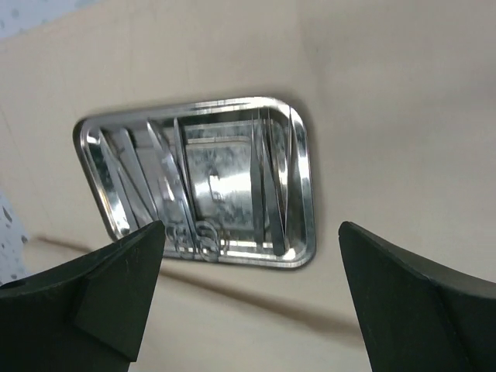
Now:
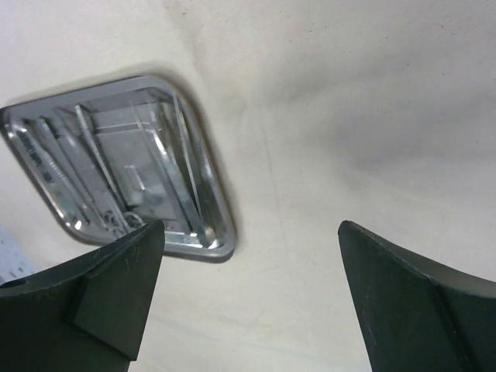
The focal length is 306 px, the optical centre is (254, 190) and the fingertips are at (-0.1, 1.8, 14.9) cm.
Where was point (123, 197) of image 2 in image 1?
[199, 207]
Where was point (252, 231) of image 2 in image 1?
[331, 242]
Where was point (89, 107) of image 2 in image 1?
[186, 121]
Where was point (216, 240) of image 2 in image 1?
[291, 250]
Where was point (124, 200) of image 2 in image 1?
[199, 210]
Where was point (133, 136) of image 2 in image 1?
[228, 149]
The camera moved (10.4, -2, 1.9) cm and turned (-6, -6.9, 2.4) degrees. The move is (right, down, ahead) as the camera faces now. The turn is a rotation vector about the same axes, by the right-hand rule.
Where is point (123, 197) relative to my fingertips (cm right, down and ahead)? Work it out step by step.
Match in image 1: (199, 207)
Lens distortion: small
Without the rotation = (199, 207) rotated by (6, 6.9, -2.4) degrees = (237, 176)
Parallax in x = 237 - 123 = 114 px
Pixels from centre = 237 - 254 = -17 px
Depth = (focal length × move right - pixels from centre × move ahead) / parallax = (306 × 10.4 - (-17) × 1.9) / 114 = (3182.4 - (-32.3)) / 114 = 3214.7 / 114 = 28.2 cm
Right of the camera = (x - centre x) × depth / focal length = (123 - 254) × 28.2 / 306 = -12.1 cm
Down from the camera = (y - centre y) × depth / focal length = (197 - 190) × 28.2 / 306 = 0.6 cm
Offset = (right, down, depth) - fingertips = (-12.1, 0.6, 28.2) - (-0.1, 1.8, 14.9) = (-12.0, -1.2, 13.3) cm
If I closed now, would that point be between the fingertips? no
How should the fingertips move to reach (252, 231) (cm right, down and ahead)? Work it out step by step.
Match in image 1: (331, 242)
Lens distortion: small
Without the rotation = (331, 242) rotated by (6, 6.9, -2.4) degrees = (372, 207)
Parallax in x = 372 - 252 = 120 px
Pixels from centre = 372 - 254 = 118 px
Depth = (focal length × move right - pixels from centre × move ahead) / parallax = (306 × 10.4 - 118 × 1.9) / 120 = (3182.4 - 224.2) / 120 = 2958.2 / 120 = 24.7 cm
Right of the camera = (x - centre x) × depth / focal length = (252 - 254) × 24.7 / 306 = -0.2 cm
Down from the camera = (y - centre y) × depth / focal length = (231 - 190) × 24.7 / 306 = 3.3 cm
Offset = (right, down, depth) - fingertips = (-0.2, 3.3, 24.7) - (-0.1, 1.8, 14.9) = (-0.1, 1.5, 9.8) cm
If I closed now, would that point be between the fingertips? no
